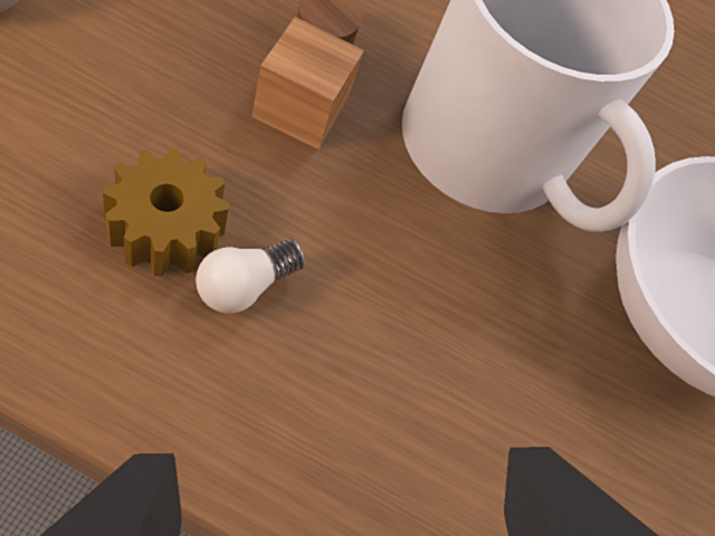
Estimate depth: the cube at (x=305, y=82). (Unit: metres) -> 0.330 metres
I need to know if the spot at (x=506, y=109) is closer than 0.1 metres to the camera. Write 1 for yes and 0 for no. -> 0
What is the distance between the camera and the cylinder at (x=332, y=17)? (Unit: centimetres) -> 36.6 centimetres
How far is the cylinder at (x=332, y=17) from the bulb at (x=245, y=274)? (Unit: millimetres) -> 143 millimetres
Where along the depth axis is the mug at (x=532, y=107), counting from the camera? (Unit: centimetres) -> 30.2 centimetres
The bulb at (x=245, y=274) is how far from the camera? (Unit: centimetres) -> 29.3 centimetres
